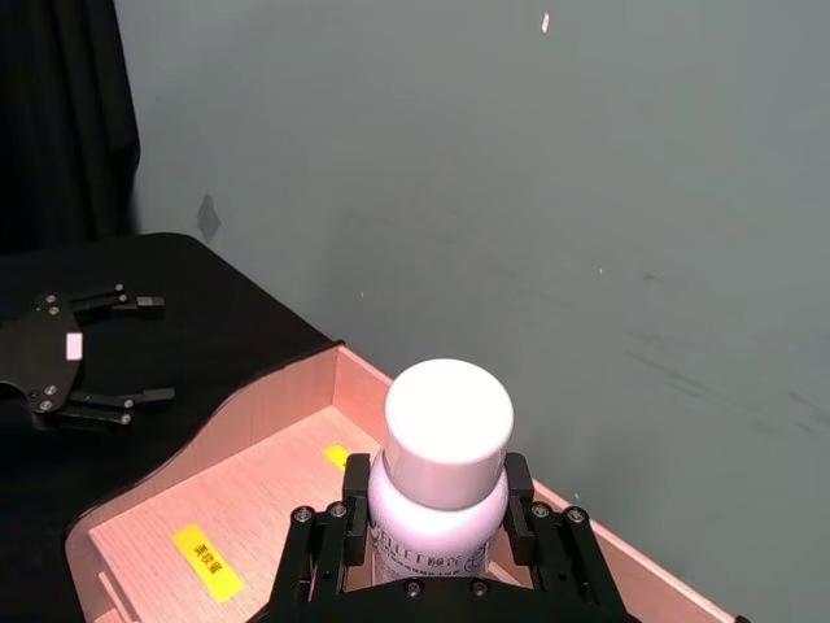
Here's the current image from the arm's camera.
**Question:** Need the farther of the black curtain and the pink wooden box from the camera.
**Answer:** The black curtain

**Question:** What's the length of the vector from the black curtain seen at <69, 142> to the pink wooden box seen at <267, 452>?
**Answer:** About 72.7 cm

